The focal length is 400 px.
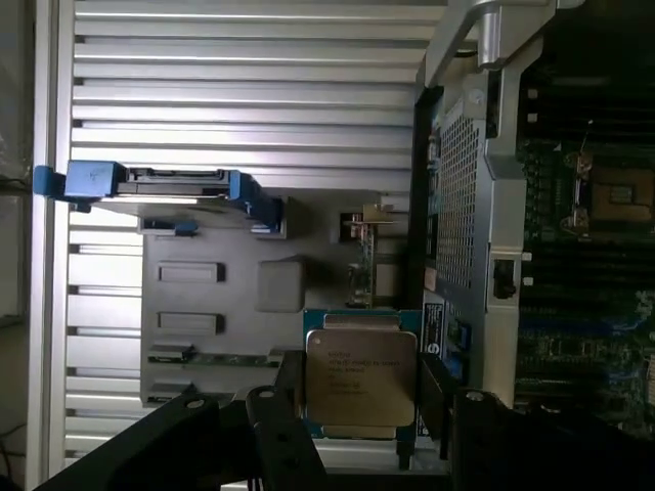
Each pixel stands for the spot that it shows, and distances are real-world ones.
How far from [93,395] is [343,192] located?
1.012 feet

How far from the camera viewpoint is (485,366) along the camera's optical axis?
0.20m

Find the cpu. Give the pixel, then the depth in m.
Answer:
[360,373], 0.139 m

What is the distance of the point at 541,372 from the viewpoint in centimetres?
35.1

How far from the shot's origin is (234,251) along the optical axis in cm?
37.1

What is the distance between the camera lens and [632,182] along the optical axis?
0.34 metres

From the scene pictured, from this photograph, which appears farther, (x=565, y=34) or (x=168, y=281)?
(x=168, y=281)

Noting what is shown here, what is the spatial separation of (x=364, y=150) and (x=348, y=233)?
9.0 cm

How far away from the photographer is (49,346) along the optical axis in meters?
0.39

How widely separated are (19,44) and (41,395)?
121.1 centimetres

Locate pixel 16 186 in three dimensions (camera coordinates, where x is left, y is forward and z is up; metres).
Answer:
(0.468, 0.602, 0.096)

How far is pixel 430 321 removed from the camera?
35.4cm

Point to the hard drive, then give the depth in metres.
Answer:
(163,182), 0.223 metres

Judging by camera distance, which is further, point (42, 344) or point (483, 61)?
point (42, 344)

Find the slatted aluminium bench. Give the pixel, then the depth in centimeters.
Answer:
(247, 73), 37.5 centimeters

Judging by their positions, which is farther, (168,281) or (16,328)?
(16,328)

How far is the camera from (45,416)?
15.30 inches

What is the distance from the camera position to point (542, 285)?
34.9 centimetres

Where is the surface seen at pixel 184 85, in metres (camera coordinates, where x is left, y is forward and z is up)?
(0.134, 0.378, 0.156)

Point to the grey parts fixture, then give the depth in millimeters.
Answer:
(205, 298), 370 millimeters

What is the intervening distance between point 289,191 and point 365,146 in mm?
82
